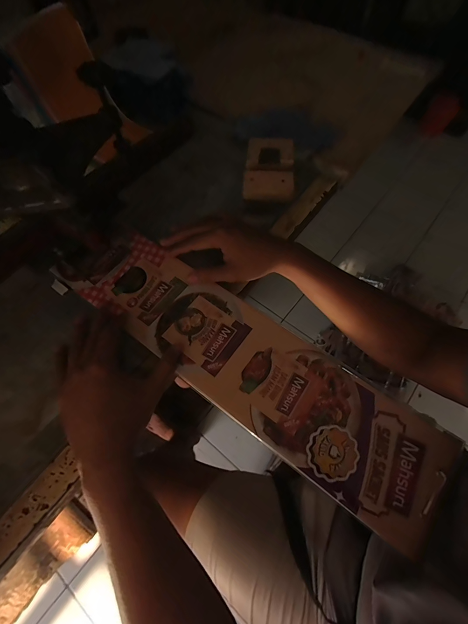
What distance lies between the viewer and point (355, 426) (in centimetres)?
33.1

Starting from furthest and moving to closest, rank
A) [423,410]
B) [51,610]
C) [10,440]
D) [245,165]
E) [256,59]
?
1. [51,610]
2. [256,59]
3. [423,410]
4. [245,165]
5. [10,440]

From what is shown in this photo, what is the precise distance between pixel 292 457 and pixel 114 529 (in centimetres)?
18.4

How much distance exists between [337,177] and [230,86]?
510mm

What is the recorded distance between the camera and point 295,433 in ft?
1.079

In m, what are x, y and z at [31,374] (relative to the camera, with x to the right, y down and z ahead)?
(-0.247, 0.076, 0.367)

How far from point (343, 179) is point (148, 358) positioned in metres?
0.446

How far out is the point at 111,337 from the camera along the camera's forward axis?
0.378 meters

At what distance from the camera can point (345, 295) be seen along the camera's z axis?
406 millimetres

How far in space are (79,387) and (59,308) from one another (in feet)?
0.474

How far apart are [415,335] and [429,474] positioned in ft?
0.556

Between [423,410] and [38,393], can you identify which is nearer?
[38,393]

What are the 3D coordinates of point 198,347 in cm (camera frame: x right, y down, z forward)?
(-4.4, 4.5, 37.3)

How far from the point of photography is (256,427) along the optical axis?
13.11 inches

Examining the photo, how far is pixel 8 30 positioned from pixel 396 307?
0.701m

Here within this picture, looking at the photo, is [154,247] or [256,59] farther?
[256,59]

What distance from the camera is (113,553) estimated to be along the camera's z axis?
0.903 feet

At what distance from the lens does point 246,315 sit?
0.390 meters

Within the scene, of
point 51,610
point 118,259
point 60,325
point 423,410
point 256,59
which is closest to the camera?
point 60,325

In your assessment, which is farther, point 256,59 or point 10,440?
point 256,59

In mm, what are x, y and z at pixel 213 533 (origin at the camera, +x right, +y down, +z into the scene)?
(-32, 362, 491)

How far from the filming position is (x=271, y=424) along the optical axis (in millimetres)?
334

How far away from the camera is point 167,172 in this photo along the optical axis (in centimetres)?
54.7
